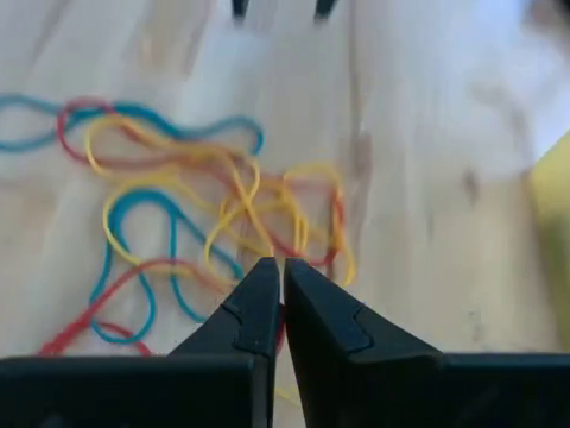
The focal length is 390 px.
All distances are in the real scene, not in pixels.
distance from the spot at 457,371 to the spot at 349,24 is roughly 286 mm
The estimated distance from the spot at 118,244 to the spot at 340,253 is 105 mm.
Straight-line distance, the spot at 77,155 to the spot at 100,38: 86 mm.
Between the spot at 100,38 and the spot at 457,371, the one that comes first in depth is the spot at 457,371.
